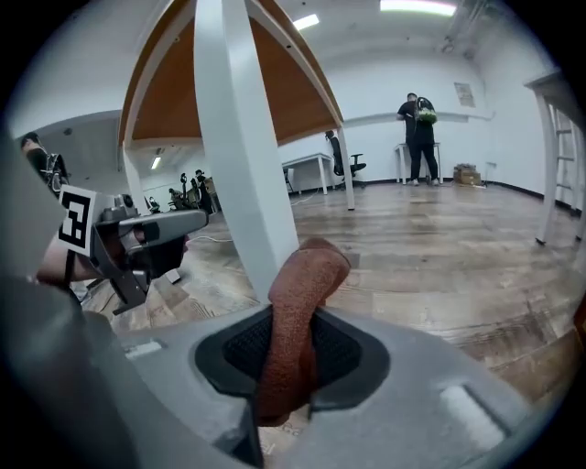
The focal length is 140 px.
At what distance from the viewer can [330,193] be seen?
2443 mm

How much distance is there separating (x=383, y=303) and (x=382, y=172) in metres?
3.212

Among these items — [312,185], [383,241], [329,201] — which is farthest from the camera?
[312,185]

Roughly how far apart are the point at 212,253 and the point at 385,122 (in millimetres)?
3632

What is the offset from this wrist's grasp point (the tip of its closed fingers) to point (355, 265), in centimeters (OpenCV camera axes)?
(21.5, 4.7, 33.7)

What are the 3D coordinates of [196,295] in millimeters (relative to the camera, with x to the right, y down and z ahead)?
(-381, 231, 445)

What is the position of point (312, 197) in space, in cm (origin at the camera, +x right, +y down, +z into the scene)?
(32.1, -68.7, 239.0)

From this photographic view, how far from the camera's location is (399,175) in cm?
239.2

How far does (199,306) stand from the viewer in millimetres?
387

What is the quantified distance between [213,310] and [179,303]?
0.199 metres

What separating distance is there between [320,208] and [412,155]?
6.338 ft

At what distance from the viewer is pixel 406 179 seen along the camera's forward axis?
2310mm

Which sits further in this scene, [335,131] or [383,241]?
[335,131]

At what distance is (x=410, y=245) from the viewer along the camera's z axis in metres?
0.458

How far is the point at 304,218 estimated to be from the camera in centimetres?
115.9

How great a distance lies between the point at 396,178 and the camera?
2456mm

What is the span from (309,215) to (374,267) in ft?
2.794

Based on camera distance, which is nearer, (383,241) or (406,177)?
(383,241)

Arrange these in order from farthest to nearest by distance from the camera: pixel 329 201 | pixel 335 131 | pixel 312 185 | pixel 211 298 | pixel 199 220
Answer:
pixel 312 185 > pixel 335 131 > pixel 329 201 > pixel 211 298 > pixel 199 220

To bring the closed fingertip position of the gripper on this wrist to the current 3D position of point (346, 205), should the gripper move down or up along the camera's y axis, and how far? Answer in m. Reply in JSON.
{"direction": "up", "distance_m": 0.354}

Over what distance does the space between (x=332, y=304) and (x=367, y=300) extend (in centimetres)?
8.8

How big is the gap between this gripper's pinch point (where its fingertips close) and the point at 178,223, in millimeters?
148

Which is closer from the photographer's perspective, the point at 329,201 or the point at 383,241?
the point at 383,241

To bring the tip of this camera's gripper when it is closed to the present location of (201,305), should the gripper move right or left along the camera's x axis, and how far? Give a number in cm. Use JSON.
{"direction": "left", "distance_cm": 30.9}

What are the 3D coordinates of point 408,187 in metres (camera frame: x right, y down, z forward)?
(1.782, -0.761, 1.727)

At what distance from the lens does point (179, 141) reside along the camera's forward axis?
54.8cm

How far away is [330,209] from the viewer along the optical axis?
1.276 m
